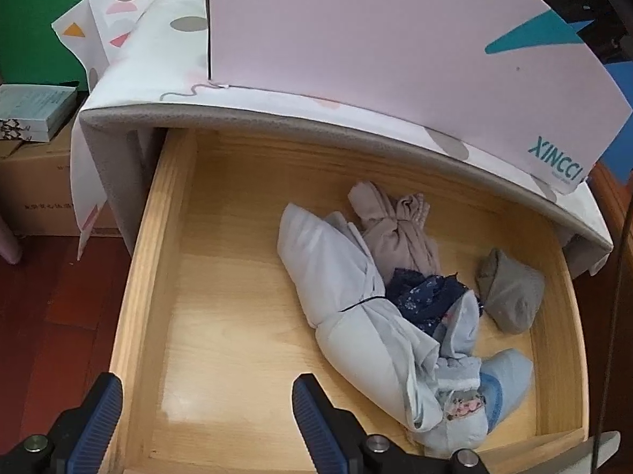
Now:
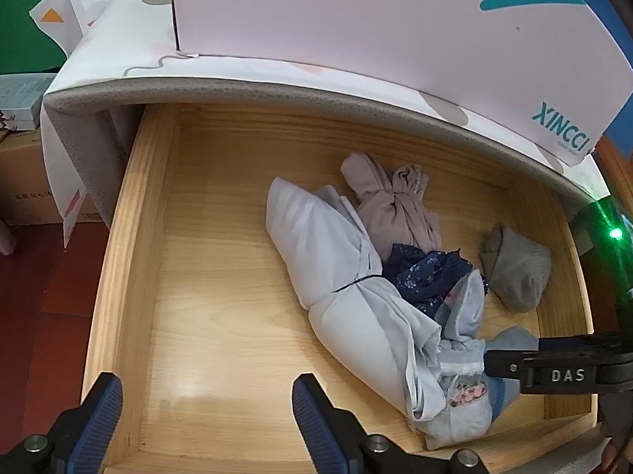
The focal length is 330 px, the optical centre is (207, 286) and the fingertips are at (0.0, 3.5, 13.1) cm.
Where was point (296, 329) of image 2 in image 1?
[303, 346]
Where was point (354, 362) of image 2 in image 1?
[357, 377]
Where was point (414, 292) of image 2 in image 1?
[414, 313]
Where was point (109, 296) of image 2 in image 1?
[133, 307]
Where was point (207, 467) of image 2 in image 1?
[214, 472]
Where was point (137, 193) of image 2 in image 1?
[161, 211]
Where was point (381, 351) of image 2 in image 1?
[384, 366]
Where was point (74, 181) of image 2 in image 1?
[96, 196]
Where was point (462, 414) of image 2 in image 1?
[458, 427]
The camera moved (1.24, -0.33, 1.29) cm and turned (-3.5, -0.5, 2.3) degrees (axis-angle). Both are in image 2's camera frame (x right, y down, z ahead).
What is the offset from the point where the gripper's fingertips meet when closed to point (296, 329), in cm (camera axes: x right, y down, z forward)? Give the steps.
Same point in image 1: (303, 346)
Lens distortion: too large to triangulate
Depth by eye ≈ 23.1 cm
Right of the camera ≈ 6.4 cm
Down from the camera ≈ 3.1 cm
Offset = (right, down, depth) - fingertips = (6.4, 3.1, 23.1) - (0.0, 3.5, 13.1) = (6.4, -0.4, 10.0) cm
Would closing now pinch that exact spot? no
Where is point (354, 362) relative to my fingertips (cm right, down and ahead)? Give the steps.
Same point in image 1: (357, 377)
Lens distortion: too large to triangulate
Depth by eye ≈ 18.7 cm
Right of the camera ≈ 9.1 cm
Down from the camera ≈ 4.7 cm
Offset = (right, down, depth) - fingertips = (9.1, 4.7, 18.7) - (0.0, 3.5, 13.1) = (9.1, 1.2, 5.6) cm
Would closing now pinch that exact spot? no
